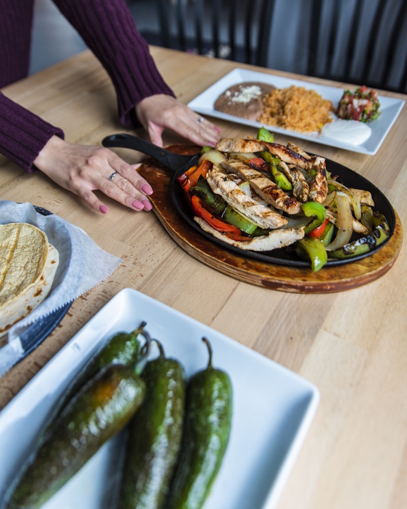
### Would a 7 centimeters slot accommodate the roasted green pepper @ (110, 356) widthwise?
yep

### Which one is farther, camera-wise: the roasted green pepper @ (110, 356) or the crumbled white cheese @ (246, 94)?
the crumbled white cheese

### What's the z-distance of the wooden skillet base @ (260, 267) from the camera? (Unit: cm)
around 55.7 centimeters

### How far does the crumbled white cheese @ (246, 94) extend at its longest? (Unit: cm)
around 4.4 centimeters

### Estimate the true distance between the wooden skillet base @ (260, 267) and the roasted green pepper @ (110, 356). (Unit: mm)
around 179 millimeters

